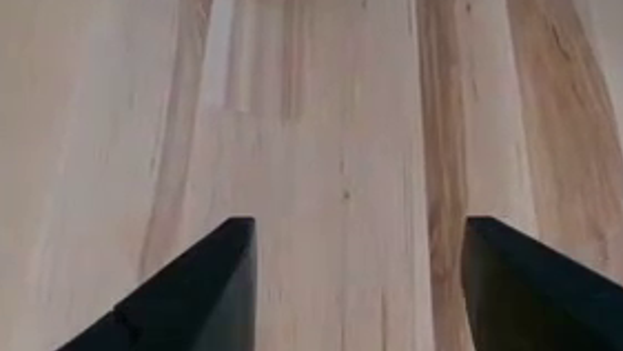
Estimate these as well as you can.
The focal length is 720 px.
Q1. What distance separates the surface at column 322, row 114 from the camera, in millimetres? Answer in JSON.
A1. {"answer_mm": 276}

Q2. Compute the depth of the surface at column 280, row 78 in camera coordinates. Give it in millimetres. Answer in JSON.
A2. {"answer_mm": 279}

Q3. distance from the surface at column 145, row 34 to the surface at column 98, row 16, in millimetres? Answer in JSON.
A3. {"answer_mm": 19}

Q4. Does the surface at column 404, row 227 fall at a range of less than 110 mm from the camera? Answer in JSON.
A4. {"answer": false}

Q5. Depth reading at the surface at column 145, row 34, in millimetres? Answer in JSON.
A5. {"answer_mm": 275}

